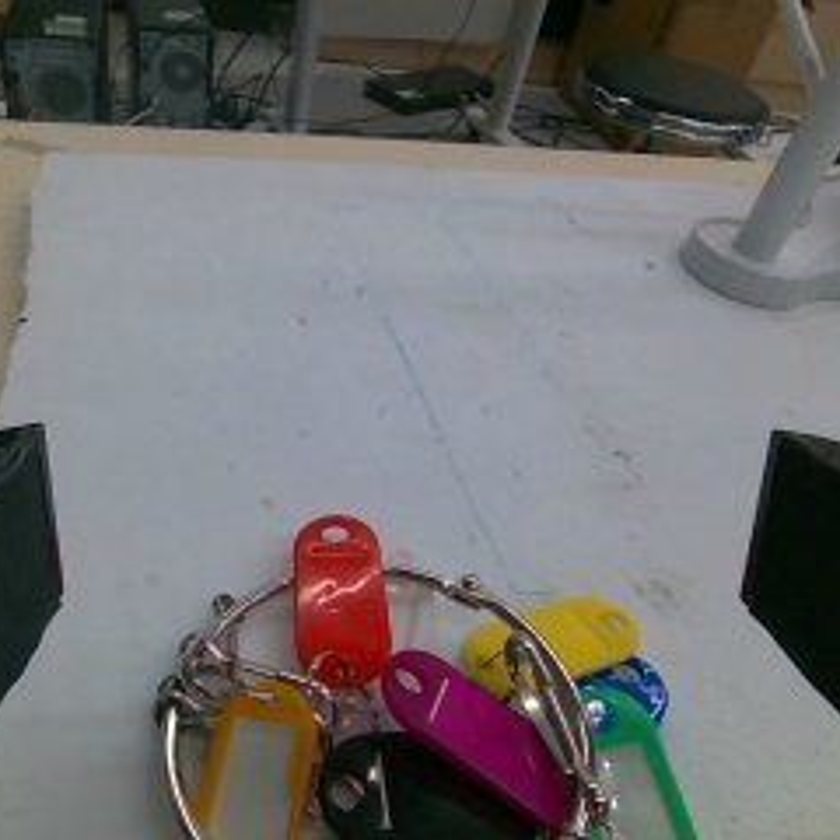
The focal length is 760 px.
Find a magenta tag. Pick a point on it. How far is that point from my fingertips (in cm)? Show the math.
Where the fingertips would meet: at (390, 470), depth ≈ 11.4 cm
Magenta tag: at (446, 708), depth ≈ 15.6 cm
Ahead = object depth - fingertip depth = 15.6 - 11.4 = 4.2 cm
Right of the fingertips ≈ 1.5 cm
Down from the fingertips ≈ 5.2 cm
Total distance = sqrt(ahead^2 + right^2 + down^2) = sqrt(4.2^2 + 1.5^2 + 5.2^2) = 6.9 cm
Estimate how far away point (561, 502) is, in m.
0.235
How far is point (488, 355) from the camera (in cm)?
28.6
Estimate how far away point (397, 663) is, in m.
0.160
